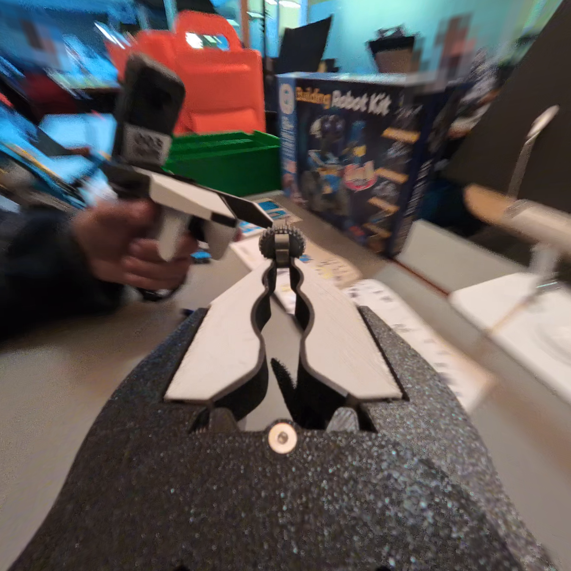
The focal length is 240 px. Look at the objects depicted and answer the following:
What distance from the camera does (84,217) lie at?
0.224m

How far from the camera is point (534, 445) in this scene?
0.203 m

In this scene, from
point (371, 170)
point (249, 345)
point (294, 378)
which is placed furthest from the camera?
point (371, 170)

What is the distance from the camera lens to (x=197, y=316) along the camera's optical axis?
90 millimetres

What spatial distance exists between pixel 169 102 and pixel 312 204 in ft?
1.094

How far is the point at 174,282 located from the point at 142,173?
0.117m

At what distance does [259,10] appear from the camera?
4489 millimetres

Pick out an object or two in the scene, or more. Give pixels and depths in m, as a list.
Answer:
- green bin (222, 161): 0.495 m
- grey gear assembly (282, 244): 0.134 m
- kit box (349, 164): 0.378 m

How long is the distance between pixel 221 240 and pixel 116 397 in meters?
0.164

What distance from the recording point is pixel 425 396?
0.209 ft

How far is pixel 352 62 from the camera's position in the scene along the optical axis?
12.746 feet

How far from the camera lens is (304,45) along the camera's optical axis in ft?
3.490

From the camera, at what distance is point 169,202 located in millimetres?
154

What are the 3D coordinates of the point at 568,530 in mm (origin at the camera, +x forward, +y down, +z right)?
(165, 169, 195)

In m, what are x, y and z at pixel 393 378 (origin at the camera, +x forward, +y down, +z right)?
(0.068, 0.026, 0.031)

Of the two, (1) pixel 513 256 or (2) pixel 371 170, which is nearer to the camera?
(2) pixel 371 170

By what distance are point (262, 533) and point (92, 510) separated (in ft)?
0.099

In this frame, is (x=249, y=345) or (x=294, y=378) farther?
(x=294, y=378)
